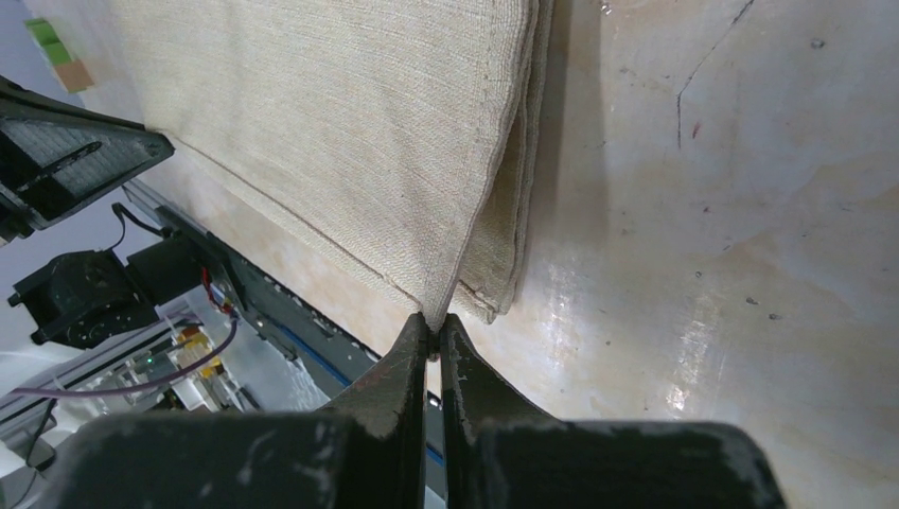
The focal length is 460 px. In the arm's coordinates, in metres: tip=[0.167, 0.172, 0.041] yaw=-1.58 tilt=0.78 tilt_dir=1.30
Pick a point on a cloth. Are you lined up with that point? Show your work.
Cloth: at (348, 106)
Going straight down, the gripper lands at: (482, 286)
Gap right in the picture ≈ -0.065 m
Gap up in the picture ≈ 0.047 m
Picture right, in the arm's axes = (cos(yaw), sin(yaw)) = (cos(-1.58), sin(-1.58)) = (-0.009, -1.000)
Picture up, in the arm's axes = (-sin(yaw), cos(yaw)) = (1.000, -0.009)
Move = gap right × picture right + gap up × picture up = -0.065 × (-0.009, -1.000) + 0.047 × (1.000, -0.009) = (0.048, 0.065) m
Goal = tip + move = (0.167, 0.172) + (0.048, 0.065) = (0.215, 0.237) m
Distance to move = √(0.048² + 0.065²) = 0.081 m
Lined up (within 0.02 m)? 0.081 ≥ 0.02, so no
